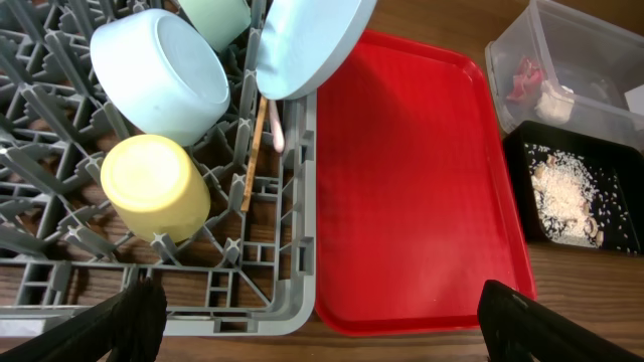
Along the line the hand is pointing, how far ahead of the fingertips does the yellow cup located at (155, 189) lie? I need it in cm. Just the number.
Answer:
12.1
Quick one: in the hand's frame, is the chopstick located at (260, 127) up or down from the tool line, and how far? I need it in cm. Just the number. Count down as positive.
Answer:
2.7
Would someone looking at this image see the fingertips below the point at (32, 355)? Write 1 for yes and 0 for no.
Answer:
0
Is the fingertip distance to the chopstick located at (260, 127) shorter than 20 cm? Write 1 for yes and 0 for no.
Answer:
0
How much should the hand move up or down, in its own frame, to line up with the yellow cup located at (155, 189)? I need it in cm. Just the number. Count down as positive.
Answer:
2.7
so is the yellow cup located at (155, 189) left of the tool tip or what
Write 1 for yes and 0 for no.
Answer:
1
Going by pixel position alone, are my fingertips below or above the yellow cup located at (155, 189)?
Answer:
below
